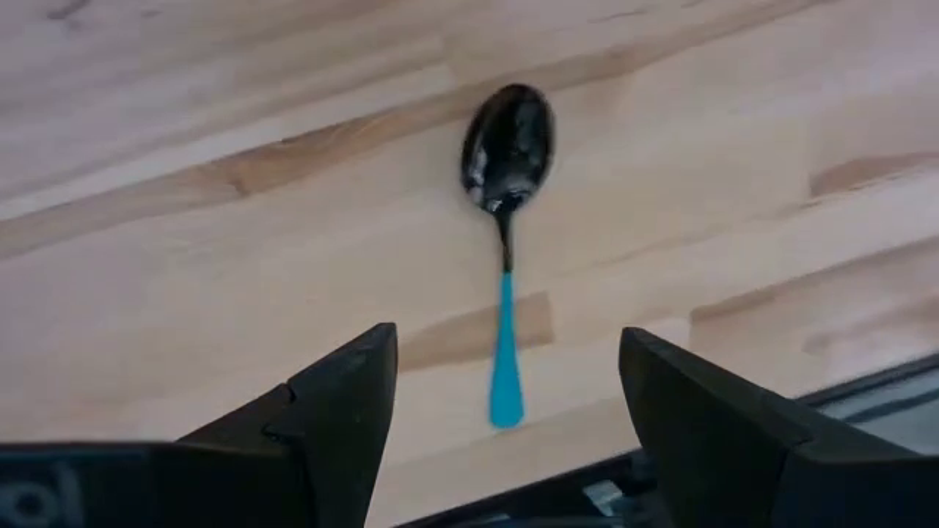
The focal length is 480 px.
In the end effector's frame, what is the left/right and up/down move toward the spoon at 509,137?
0.2 centimetres right; 4.2 centimetres up.
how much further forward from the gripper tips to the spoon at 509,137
7.1 centimetres.
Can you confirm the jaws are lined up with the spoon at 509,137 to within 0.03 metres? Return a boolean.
False
